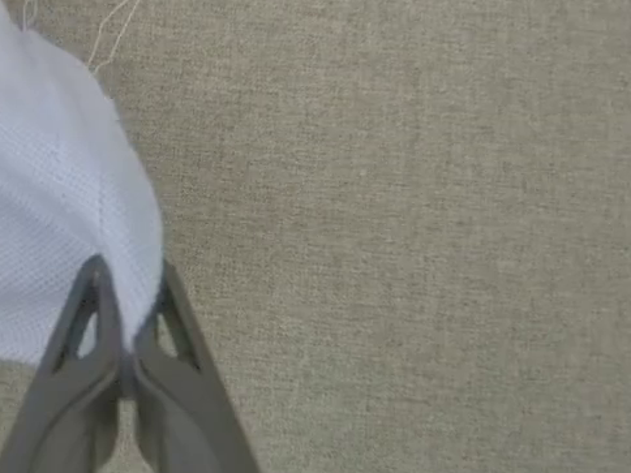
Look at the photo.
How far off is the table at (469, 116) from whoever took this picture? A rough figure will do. roughly 23 cm
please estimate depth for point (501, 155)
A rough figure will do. roughly 24 cm
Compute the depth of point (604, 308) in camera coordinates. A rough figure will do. roughly 24 cm
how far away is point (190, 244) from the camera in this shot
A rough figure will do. roughly 20 cm
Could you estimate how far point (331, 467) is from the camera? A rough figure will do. roughly 21 cm
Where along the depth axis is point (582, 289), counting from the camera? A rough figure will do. roughly 24 cm
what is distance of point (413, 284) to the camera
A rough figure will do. roughly 22 cm
